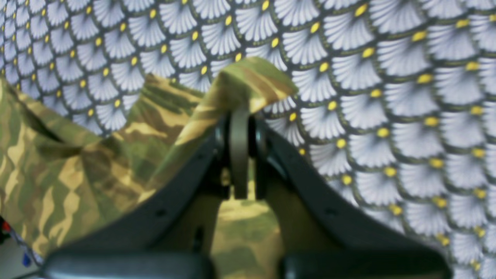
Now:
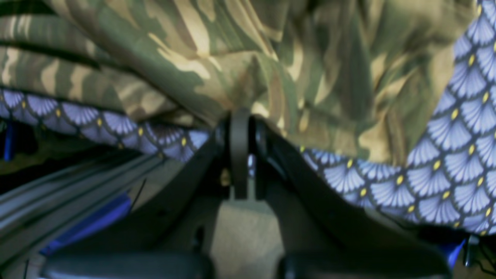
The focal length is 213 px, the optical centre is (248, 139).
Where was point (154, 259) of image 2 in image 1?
on the gripper
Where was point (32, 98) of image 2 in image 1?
hidden
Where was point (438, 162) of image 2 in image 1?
out of view
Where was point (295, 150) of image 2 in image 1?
on the gripper
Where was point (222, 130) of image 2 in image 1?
on the gripper
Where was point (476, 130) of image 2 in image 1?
out of view
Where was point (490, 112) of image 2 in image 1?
out of view
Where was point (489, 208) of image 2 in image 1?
out of view
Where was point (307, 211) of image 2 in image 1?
on the gripper
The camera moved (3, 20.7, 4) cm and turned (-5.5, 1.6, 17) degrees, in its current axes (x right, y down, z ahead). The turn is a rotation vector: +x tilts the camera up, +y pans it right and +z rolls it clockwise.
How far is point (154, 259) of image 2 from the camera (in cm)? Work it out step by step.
Same point in image 1: it moves with the camera, so can't triangulate
Estimated depth ≈ 3.9 cm
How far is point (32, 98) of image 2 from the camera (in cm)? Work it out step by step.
Same point in image 1: hidden, so can't triangulate
Estimated depth ≈ 19.3 cm
